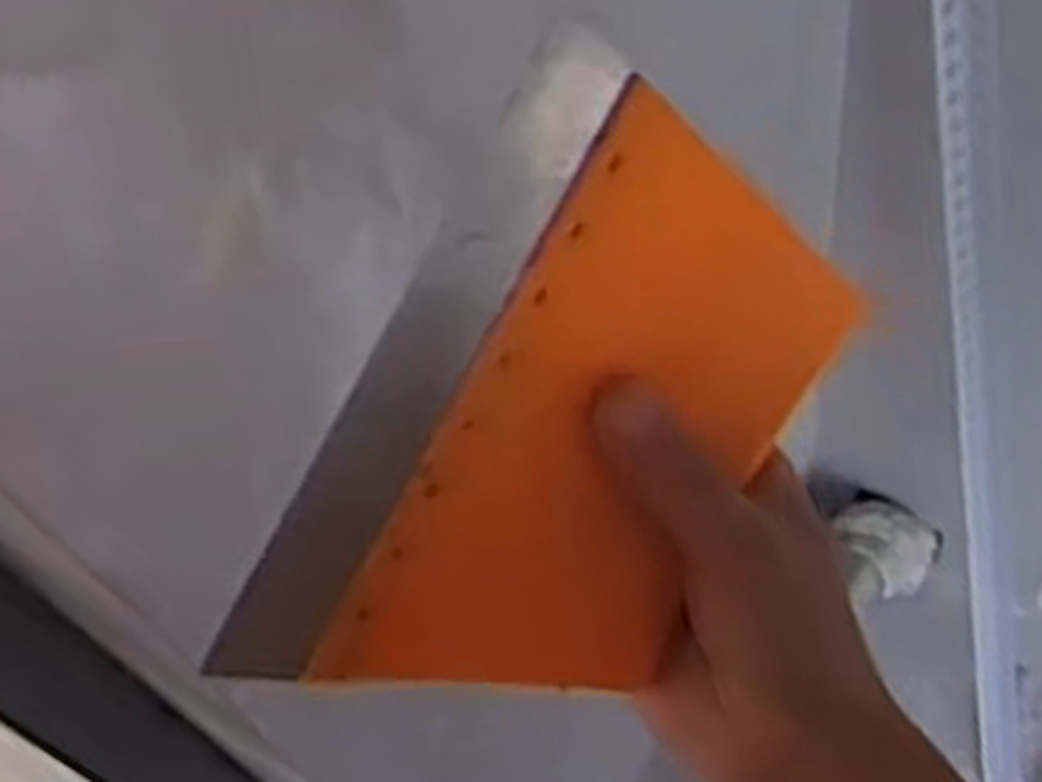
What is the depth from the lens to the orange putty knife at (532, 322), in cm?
45.2
